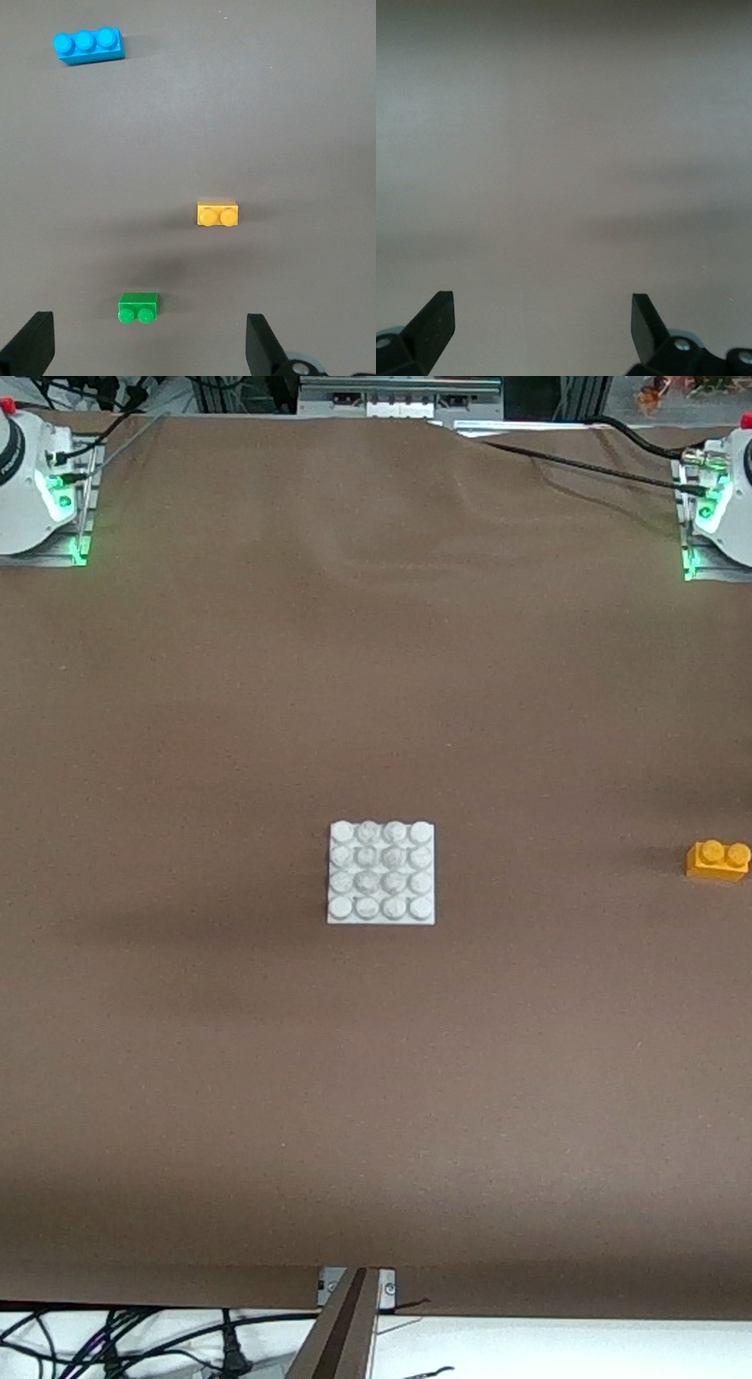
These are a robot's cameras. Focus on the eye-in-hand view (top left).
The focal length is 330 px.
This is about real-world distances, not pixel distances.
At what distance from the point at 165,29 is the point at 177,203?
27.0 cm

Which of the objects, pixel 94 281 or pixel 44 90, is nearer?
pixel 44 90

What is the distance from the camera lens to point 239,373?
1.932 feet

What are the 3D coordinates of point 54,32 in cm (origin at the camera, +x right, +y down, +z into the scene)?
(-20.6, -24.0, 49.8)

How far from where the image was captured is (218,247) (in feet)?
1.815

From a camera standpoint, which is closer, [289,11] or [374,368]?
[289,11]

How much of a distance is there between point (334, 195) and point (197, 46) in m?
0.322

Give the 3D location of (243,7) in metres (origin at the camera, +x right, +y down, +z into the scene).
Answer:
(0.083, -0.269, 0.498)

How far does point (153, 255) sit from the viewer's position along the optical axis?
0.553 metres

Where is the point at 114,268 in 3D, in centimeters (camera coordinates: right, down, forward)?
(-12.8, 13.9, 55.5)

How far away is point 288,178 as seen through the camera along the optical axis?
0.538m

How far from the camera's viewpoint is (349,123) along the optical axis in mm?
527

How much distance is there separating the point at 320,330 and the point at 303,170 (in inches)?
11.32

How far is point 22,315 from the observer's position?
56.6 cm

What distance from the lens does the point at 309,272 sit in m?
0.562

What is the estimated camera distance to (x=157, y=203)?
0.541 metres

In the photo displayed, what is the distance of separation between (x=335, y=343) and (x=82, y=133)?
0.569 metres

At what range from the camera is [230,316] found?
1.876 ft

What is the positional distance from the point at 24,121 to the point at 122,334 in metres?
0.403

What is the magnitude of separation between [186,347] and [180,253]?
17.8 cm

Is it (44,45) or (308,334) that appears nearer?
(44,45)
